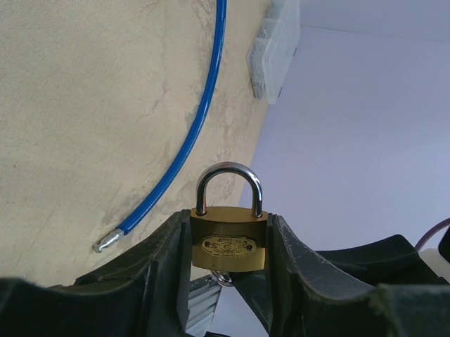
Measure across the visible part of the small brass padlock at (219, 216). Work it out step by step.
Physical span ≈ 3.4 cm
Edge pixels: (190, 216), (267, 216)
Apparent span = 267 - 190 = 77 px
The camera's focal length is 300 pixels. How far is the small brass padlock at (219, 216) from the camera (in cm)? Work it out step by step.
Depth = focal length × physical span / apparent span = 300 × 3.4 / 77 = 13.2 cm
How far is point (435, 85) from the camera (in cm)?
72.9
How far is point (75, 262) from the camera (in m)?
0.272
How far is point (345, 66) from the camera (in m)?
0.795
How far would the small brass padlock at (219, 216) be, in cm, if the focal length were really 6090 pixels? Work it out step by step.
Depth = focal length × physical span / apparent span = 6090 × 3.4 / 77 = 268.9 cm
